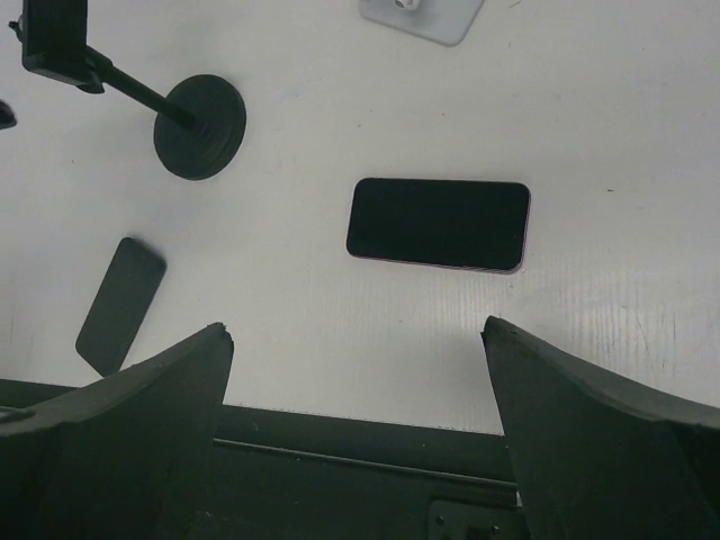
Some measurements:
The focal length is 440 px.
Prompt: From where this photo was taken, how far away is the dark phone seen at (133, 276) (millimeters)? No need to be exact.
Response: 471 mm.

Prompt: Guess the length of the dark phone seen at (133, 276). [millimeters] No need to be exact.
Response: 146 mm.

